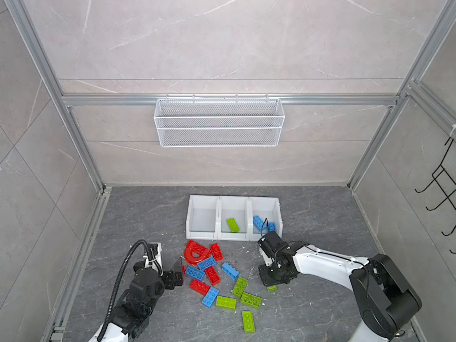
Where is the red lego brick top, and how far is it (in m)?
(215, 248), 0.999 m
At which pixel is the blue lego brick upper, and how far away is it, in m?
(209, 262), 0.958 m
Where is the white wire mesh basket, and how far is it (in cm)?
(258, 126), 89.7 cm
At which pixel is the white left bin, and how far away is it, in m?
(202, 222), 1.088 m
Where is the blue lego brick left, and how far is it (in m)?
(194, 273), 0.933 m
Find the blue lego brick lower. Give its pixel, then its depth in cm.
(209, 298), 88.1 cm
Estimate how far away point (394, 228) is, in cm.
99.9
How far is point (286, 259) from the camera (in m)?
0.691
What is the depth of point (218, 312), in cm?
86.7
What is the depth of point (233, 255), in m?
1.001
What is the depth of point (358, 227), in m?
1.092
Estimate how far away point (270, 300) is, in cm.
89.4
